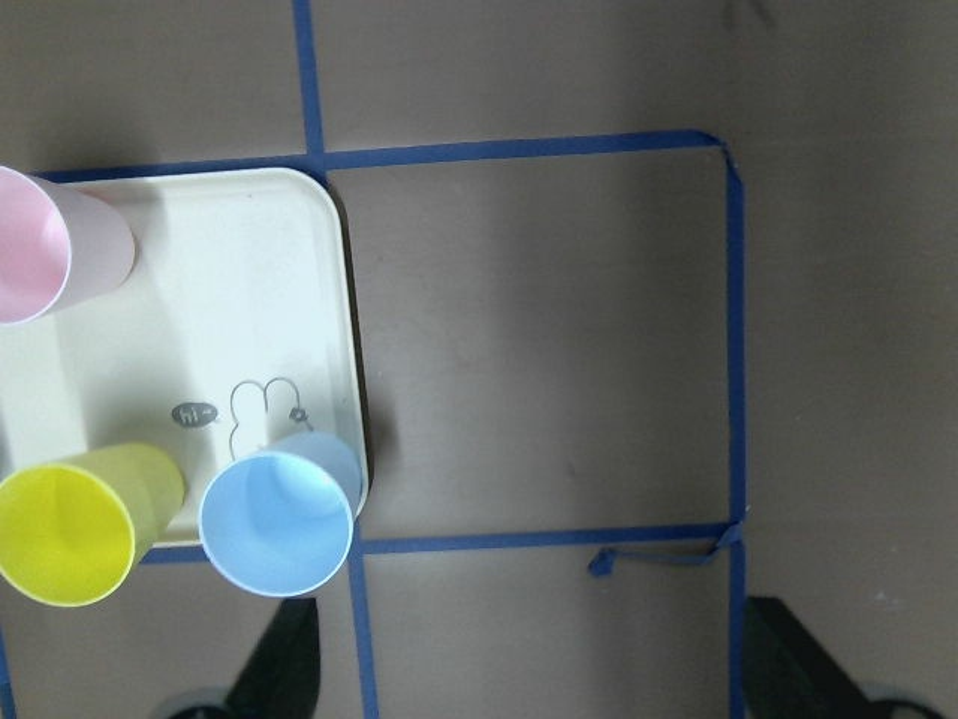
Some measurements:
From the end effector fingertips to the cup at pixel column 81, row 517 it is 0.343 metres.
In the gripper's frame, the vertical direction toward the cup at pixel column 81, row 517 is down.
